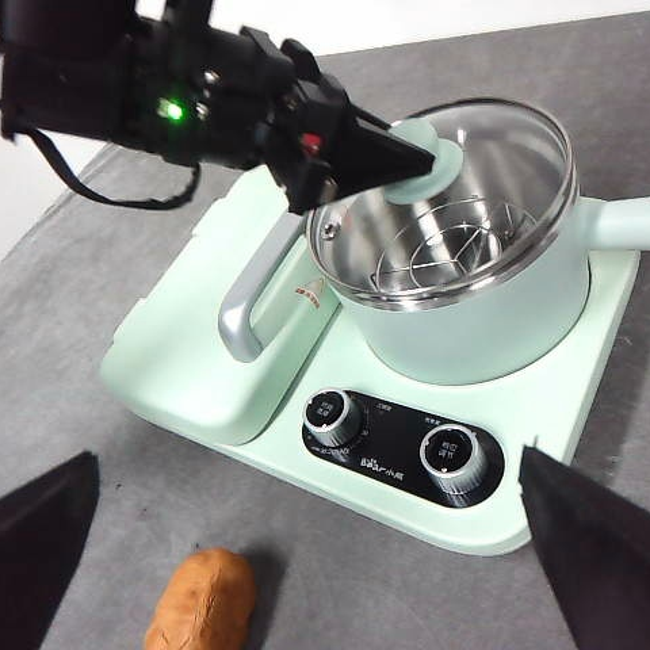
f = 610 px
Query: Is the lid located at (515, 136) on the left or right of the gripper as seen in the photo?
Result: right
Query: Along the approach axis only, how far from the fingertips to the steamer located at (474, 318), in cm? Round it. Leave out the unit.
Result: 20
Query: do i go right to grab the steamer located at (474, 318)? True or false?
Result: True
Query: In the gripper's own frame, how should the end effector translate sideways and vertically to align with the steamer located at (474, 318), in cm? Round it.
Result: 9 right, 4 down
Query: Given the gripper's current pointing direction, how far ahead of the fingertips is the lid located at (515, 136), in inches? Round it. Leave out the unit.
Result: 11
